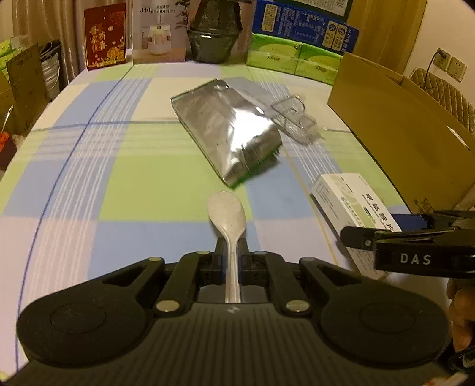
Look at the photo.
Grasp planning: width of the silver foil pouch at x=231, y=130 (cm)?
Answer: around 8.1 cm
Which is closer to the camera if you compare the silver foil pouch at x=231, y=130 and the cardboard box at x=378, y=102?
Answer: the silver foil pouch
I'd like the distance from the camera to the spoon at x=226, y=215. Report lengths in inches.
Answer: around 6.8 in
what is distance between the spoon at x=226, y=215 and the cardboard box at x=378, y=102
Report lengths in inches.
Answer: around 12.1 in
